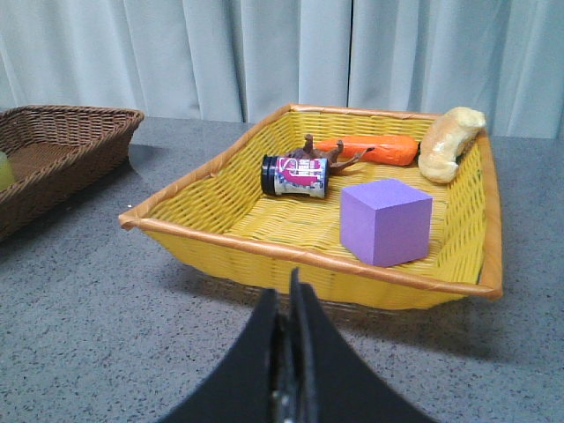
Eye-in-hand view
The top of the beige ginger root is 9.7cm above the table.
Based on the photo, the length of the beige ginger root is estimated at 9.5cm.
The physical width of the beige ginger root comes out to 5.0cm.
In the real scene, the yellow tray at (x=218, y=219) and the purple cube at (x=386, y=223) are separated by 17.7cm, point to point.
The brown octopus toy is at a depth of 55.1cm.
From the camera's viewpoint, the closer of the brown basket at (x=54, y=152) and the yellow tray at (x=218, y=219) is the yellow tray.
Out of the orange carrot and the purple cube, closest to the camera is the purple cube.
